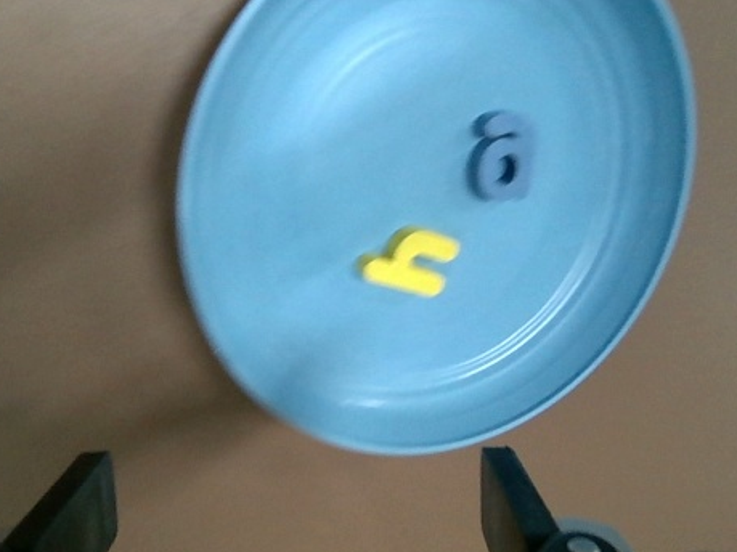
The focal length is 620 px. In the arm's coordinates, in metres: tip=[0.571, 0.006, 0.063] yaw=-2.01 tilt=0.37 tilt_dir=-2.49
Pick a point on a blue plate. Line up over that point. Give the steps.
Blue plate: pixel (439, 156)
Going straight down, the gripper lands at: (262, 378)
Error right in the picture: about 0.072 m
Error up in the picture: about 0.066 m
Picture right, in the arm's axes = (cos(yaw), sin(yaw)) = (cos(-2.01), sin(-2.01)) = (-0.425, -0.905)
Picture up, in the arm's axes = (-sin(yaw), cos(yaw)) = (0.905, -0.425)
Move = error right * picture right + error up * picture up = 0.072 * (-0.425, -0.905) + 0.066 * (0.905, -0.425) = (0.029, -0.093) m
Goal = tip + move = (0.571, 0.006) + (0.029, -0.093) = (0.600, -0.087) m
Length of the move = sqrt(0.029^2 + (-0.093)^2) = 0.097 m
Lined up to begin with (within 0.02 m)? 0.097 >= 0.02, so no
